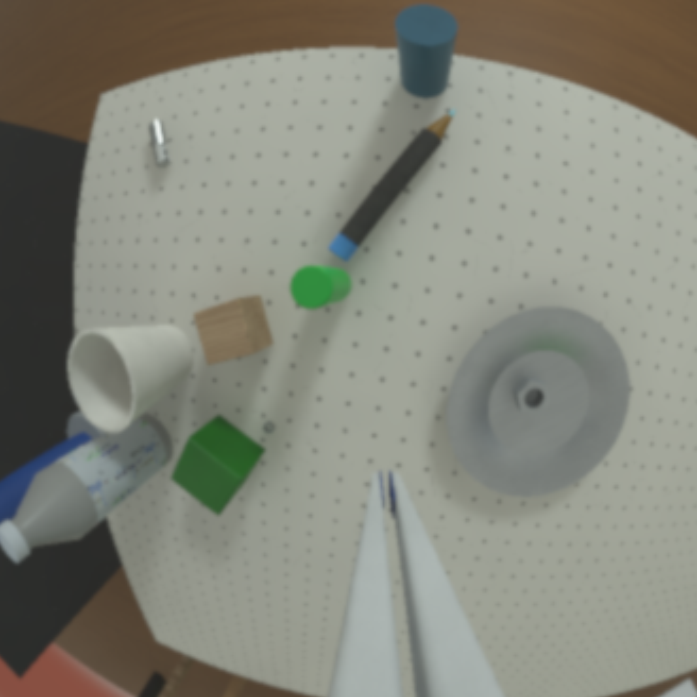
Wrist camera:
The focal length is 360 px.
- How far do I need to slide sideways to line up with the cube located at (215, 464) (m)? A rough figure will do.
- 0.12 metres to the left
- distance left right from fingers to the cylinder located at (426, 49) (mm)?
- 33 millimetres to the right
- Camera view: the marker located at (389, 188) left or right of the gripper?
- right
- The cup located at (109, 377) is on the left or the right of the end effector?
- left
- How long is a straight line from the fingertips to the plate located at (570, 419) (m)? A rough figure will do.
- 0.22 metres
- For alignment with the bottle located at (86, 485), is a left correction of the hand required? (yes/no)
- yes
